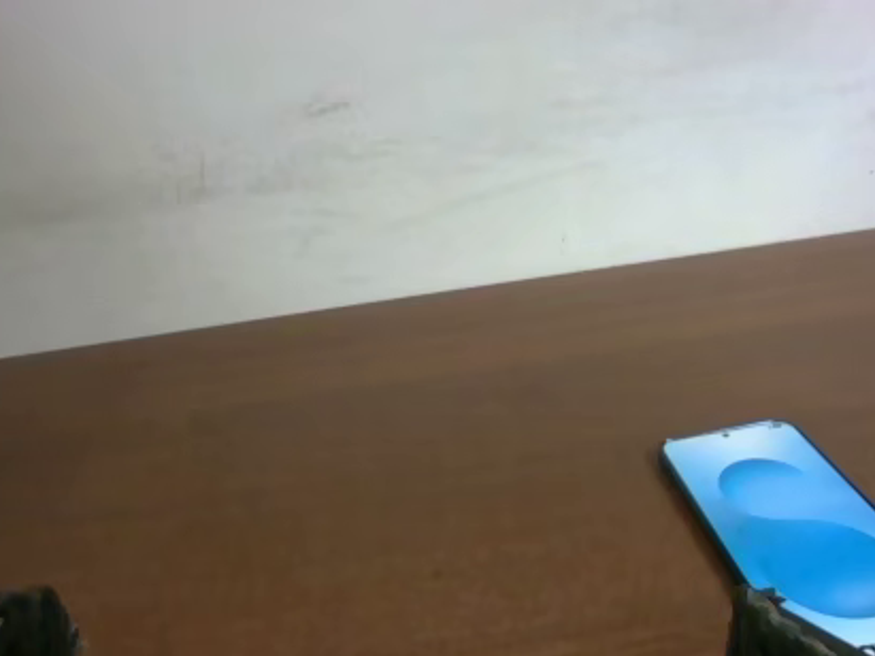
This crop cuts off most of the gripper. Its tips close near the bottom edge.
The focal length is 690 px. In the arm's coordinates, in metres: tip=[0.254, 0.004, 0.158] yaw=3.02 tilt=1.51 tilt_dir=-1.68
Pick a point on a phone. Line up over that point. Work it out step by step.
Phone: pixel (810, 544)
Going straight down, the gripper lands: below the picture
Offset right in the picture ≈ 0.154 m
Offset up in the picture ≈ 0.166 m
Picture right, in the arm's axes = (cos(yaw), sin(yaw)) = (cos(3.02), sin(3.02)) = (-0.993, 0.121)
Picture up, in the arm's axes = (-sin(yaw), cos(yaw)) = (-0.121, -0.993)
Move = offset right × picture right + offset up × picture up = 0.154 × (-0.993, 0.121) + 0.166 × (-0.121, -0.993) = (-0.173, -0.146) m
Target = tip + move = (0.254, 0.004) + (-0.173, -0.146) = (0.081, -0.142) m
Distance to move = √((-0.173)² + (-0.146)²) = 0.226 m
Lined up already (within 0.02 m)? 0.226 ≥ 0.02, so no
